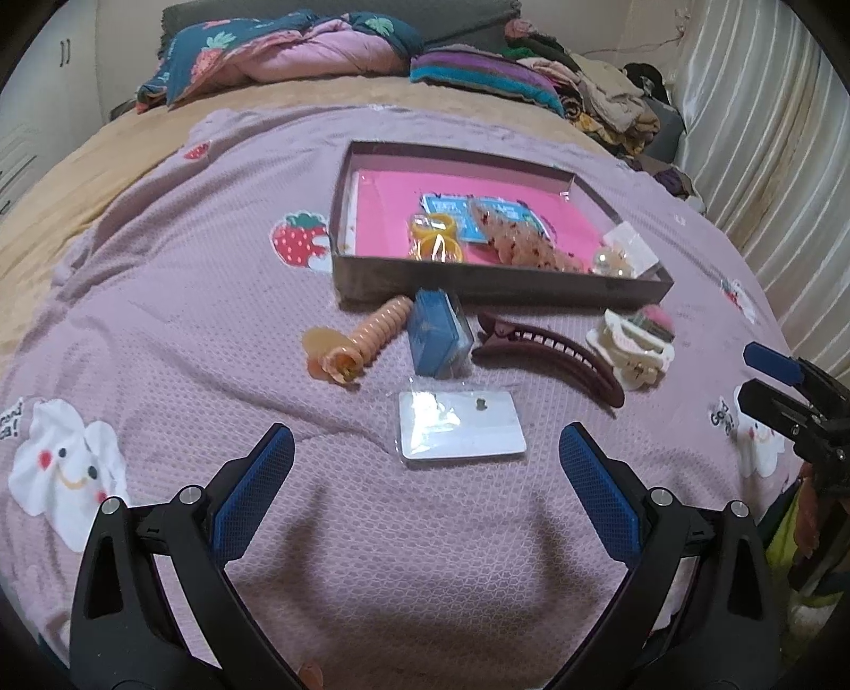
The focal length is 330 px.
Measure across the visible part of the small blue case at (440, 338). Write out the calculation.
True span ≈ 5.1 cm
Opposite edges: (431, 290), (448, 377)
Apparent span = √((448 − 431)² + (377 − 290)²) = 89 px
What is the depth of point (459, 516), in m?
0.14
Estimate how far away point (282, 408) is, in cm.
15.6
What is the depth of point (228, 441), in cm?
13.8
